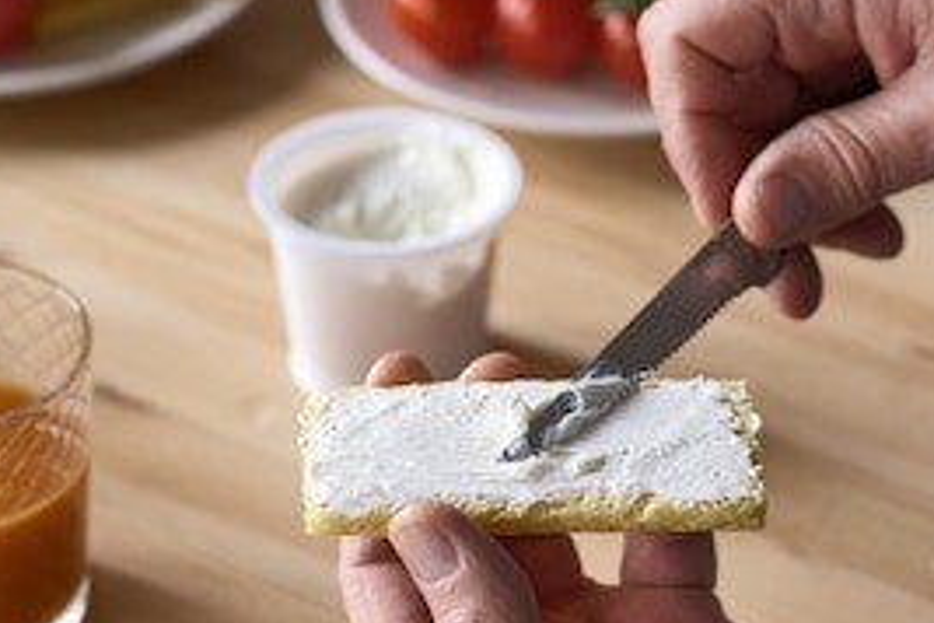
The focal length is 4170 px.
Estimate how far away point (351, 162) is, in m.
1.378
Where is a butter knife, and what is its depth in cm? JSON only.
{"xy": [652, 337], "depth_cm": 124.2}
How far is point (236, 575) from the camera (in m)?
1.274
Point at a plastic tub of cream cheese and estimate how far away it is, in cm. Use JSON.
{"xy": [383, 236], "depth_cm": 135.1}
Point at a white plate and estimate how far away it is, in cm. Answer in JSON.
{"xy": [473, 82], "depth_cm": 151.1}
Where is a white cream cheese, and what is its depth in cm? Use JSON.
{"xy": [578, 467], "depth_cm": 117.6}
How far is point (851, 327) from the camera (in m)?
1.396
